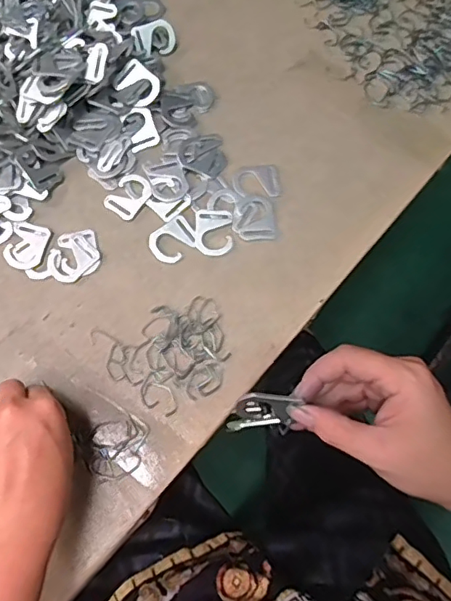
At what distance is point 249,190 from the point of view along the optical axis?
0.507 m

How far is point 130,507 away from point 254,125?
1.216ft

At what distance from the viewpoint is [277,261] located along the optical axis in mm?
490

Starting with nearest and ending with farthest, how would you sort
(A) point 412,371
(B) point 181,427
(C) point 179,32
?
(A) point 412,371
(B) point 181,427
(C) point 179,32

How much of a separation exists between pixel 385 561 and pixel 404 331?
986 millimetres

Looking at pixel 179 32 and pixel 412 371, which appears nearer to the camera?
pixel 412 371

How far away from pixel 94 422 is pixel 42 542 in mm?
115

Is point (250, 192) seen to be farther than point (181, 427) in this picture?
Yes

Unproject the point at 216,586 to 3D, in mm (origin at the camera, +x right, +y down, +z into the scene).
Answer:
(-9, 230, 463)

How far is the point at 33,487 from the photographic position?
0.336 metres

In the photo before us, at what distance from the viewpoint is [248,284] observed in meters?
0.483

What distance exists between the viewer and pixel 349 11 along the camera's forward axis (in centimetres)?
58.5

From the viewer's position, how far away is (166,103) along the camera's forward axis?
52.0 centimetres

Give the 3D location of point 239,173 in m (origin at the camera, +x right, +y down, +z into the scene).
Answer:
(0.013, -0.125, 0.513)

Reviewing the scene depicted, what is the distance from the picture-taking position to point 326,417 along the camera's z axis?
0.346m

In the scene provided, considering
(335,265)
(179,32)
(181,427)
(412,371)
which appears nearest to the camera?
(412,371)

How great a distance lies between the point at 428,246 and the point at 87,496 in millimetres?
1121

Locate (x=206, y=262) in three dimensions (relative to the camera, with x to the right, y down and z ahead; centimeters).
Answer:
(-1.8, -3.5, 48.3)

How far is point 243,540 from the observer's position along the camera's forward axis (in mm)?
510

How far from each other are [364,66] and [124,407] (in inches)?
16.83

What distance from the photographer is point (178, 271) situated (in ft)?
1.567

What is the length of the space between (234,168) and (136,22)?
0.204 meters

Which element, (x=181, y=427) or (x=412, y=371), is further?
(x=181, y=427)
